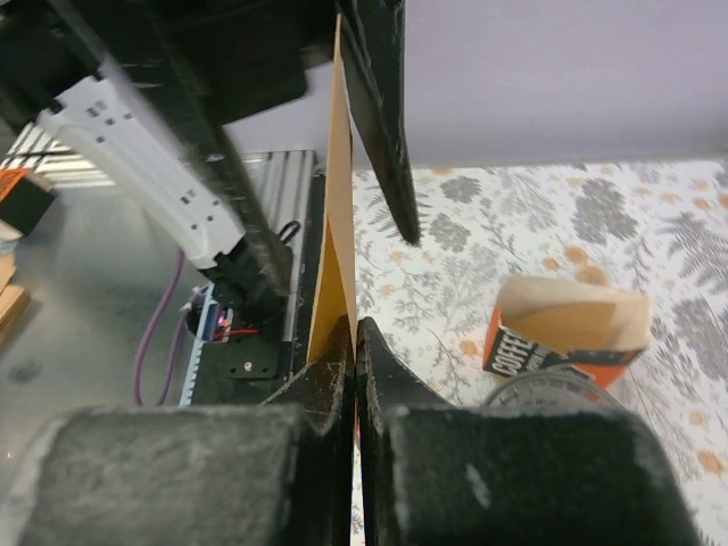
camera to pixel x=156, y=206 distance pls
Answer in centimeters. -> 42.3
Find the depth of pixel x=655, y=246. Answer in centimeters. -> 60.2
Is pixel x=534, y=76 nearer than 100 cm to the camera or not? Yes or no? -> yes
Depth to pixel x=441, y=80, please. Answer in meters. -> 0.655
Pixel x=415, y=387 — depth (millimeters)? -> 88
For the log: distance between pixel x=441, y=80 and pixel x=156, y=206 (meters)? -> 0.449
